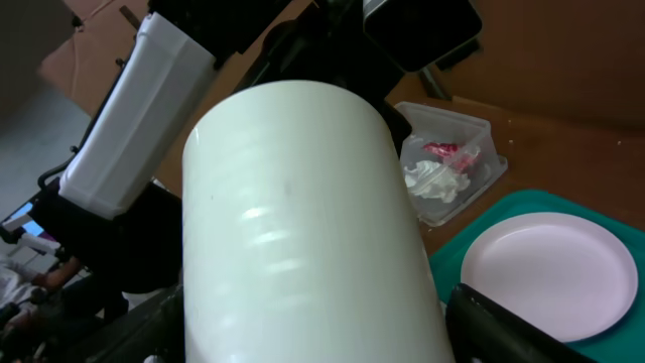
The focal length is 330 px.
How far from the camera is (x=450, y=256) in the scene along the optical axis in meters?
0.518

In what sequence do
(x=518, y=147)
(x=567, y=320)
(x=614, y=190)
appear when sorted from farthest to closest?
(x=518, y=147)
(x=614, y=190)
(x=567, y=320)

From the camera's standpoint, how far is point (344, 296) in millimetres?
68

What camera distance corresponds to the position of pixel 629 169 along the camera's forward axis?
45.4cm

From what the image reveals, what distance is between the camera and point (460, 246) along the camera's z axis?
51.9 centimetres

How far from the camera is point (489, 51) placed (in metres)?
0.651

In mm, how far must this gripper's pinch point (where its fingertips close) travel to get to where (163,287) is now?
283

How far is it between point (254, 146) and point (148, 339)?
5.1 centimetres

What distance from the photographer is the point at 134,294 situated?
0.326 metres

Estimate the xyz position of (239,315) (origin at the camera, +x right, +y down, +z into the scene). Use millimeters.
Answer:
(-18, 30, 72)

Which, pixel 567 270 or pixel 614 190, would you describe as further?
pixel 614 190

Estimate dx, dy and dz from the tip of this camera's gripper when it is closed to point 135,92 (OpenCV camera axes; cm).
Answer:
(-13.7, -10.0, 14.7)

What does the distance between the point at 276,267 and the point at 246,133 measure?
38 mm

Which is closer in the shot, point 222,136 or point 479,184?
point 222,136

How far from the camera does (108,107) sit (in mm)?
250

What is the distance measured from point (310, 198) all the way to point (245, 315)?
0.096 feet

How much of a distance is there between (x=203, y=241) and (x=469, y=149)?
532mm

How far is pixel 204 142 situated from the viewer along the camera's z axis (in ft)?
0.318

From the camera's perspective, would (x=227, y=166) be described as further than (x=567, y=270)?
No

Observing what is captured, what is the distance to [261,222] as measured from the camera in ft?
0.257

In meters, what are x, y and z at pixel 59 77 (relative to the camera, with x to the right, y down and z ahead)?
(-0.649, -0.257, 0.808)

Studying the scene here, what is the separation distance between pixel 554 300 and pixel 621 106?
32.5 centimetres

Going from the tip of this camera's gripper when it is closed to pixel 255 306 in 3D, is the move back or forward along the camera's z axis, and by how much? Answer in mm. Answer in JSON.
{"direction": "back", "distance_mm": 24}

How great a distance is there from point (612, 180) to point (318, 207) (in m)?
0.564

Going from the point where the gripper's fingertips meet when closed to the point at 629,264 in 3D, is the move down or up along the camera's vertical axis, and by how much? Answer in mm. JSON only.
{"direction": "down", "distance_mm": 58}

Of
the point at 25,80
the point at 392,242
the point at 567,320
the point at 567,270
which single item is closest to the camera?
the point at 392,242

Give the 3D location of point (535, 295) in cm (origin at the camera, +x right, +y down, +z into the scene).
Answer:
(26.6, 14.3, 40.0)
